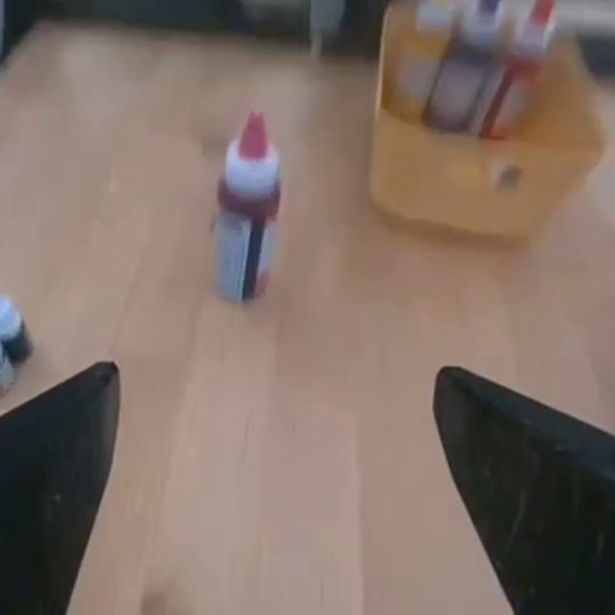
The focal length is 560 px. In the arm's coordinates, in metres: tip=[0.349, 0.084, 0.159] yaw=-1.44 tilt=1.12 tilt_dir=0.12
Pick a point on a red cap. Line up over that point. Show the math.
Red cap: pixel (253, 135)
Going straight down, the gripper lands: below the picture
Error right in the picture ≈ 0.004 m
Error up in the picture ≈ 0.195 m
Picture right, in the arm's axes = (cos(yaw), sin(yaw)) = (cos(-1.44), sin(-1.44)) = (0.130, -0.991)
Picture up, in the arm's axes = (-sin(yaw), cos(yaw)) = (0.991, 0.130)
Move = error right × picture right + error up × picture up = 0.004 × (0.130, -0.991) + 0.195 × (0.991, 0.130) = (0.194, 0.021) m
Goal = tip + move = (0.349, 0.084) + (0.194, 0.021) = (0.543, 0.105) m
Distance to move = √(0.194² + 0.021²) = 0.195 m
Already lined up (within 0.02 m)? 0.195 ≥ 0.02, so no
